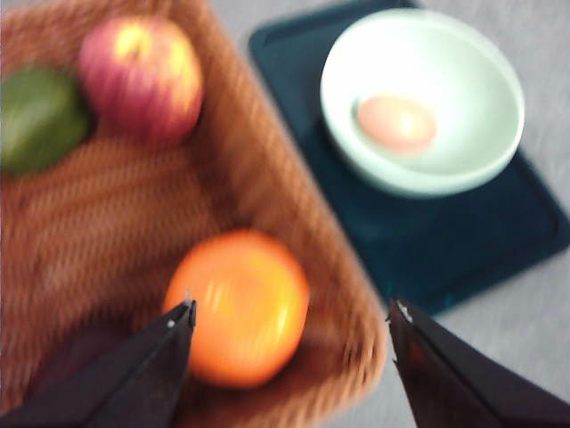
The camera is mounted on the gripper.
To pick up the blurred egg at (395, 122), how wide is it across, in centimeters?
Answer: ~6.4 centimeters
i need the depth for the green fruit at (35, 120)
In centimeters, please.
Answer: ~23.6 centimeters
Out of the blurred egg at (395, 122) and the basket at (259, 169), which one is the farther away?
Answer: the blurred egg
